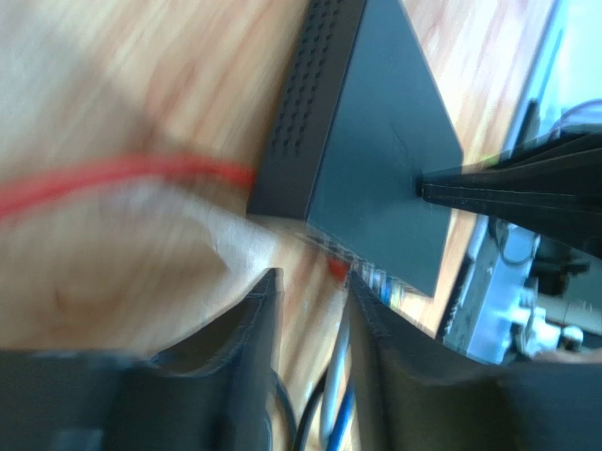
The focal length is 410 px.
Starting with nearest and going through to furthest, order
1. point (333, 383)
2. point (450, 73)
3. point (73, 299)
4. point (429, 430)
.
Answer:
point (429, 430) → point (73, 299) → point (333, 383) → point (450, 73)

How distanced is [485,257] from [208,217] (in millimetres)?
447

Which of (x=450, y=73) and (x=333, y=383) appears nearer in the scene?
(x=333, y=383)

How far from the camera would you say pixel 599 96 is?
2.183 ft

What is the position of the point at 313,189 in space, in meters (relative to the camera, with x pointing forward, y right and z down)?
(0.129, 0.004, -0.011)

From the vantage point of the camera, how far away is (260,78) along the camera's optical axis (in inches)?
5.56

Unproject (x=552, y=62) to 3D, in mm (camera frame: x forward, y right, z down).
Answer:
(594, 376, -244)

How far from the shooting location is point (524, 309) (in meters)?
0.936

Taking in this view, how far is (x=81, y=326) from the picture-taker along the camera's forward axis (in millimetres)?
110

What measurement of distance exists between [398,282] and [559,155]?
0.306 ft

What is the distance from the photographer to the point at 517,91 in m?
0.466

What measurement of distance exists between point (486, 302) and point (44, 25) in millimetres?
596

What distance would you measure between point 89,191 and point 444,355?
0.091 m

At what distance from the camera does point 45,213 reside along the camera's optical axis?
0.318 ft

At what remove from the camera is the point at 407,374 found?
57mm

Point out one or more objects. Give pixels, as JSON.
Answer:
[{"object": "red cable", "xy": [49, 193]}]

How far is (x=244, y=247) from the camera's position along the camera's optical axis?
15.4 cm

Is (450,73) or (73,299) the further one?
(450,73)
